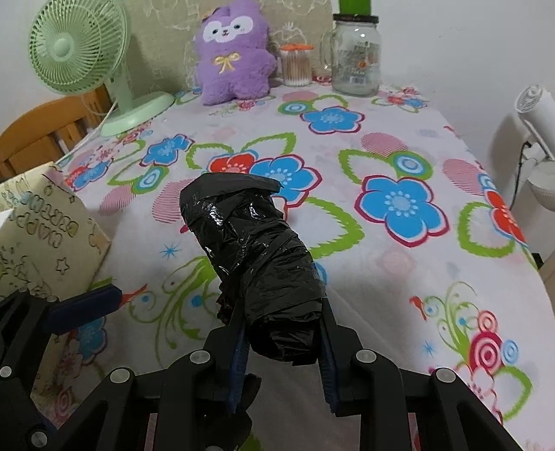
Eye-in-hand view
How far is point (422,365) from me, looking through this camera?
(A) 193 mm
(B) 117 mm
(B)

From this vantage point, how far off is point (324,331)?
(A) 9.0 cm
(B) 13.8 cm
(A)

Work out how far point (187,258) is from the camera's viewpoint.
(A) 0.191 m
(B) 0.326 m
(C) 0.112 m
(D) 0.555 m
(A)

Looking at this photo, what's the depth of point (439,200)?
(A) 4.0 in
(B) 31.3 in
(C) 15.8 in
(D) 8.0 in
(D)

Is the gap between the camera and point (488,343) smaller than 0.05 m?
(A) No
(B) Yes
(A)

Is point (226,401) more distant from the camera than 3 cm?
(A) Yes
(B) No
(A)

